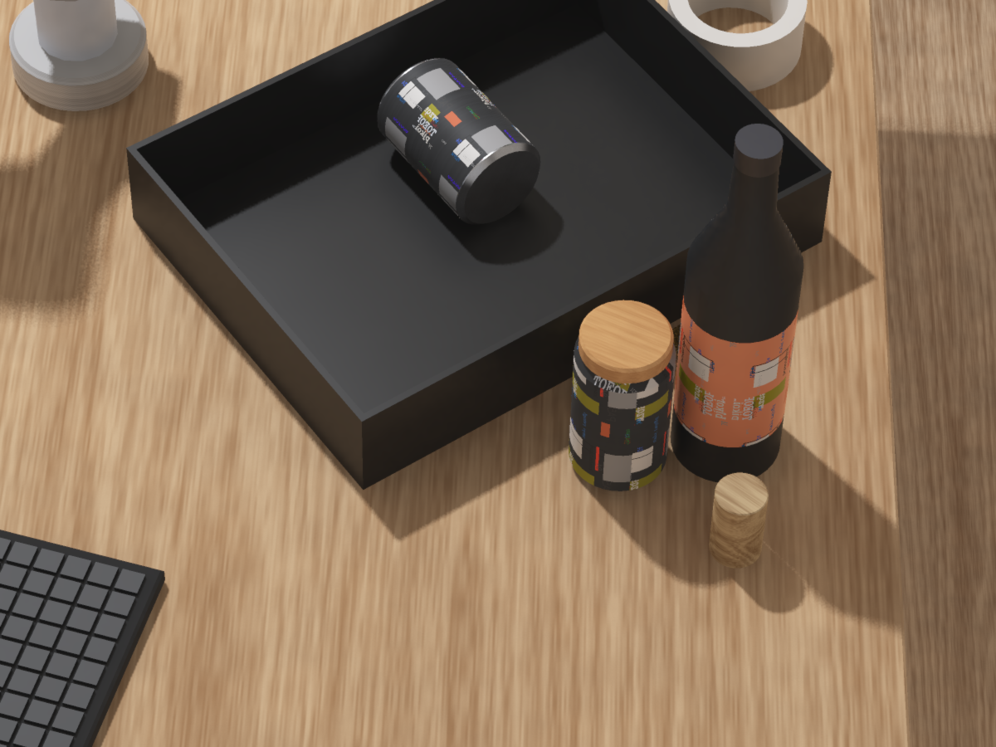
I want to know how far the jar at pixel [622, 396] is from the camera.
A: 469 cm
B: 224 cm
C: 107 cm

B

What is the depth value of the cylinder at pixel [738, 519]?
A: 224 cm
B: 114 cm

A

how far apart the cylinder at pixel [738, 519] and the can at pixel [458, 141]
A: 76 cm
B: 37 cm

B

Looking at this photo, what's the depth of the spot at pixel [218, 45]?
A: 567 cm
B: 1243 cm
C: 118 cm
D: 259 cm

D

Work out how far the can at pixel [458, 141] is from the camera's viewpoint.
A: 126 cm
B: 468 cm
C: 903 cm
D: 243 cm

D

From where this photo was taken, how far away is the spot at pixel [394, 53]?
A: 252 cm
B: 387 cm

A

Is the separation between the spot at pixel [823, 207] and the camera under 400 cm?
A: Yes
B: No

A

